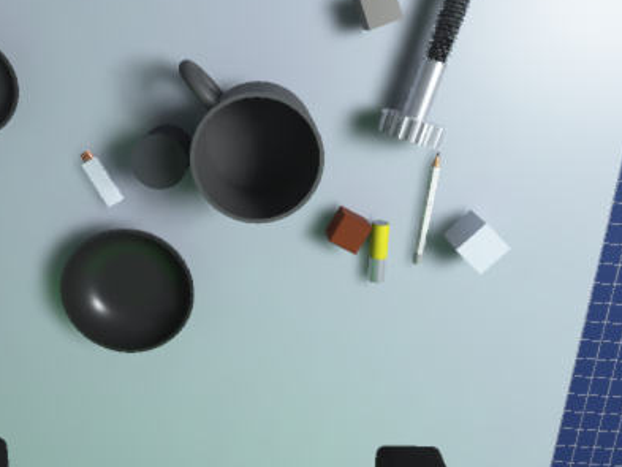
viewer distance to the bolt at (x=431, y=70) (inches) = 16
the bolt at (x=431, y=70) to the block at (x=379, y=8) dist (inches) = 2
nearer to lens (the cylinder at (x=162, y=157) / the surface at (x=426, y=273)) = cylinder at (x=162, y=157)
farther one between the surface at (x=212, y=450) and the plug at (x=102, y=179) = surface at (x=212, y=450)
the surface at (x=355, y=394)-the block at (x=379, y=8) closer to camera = block at (x=379, y=8)
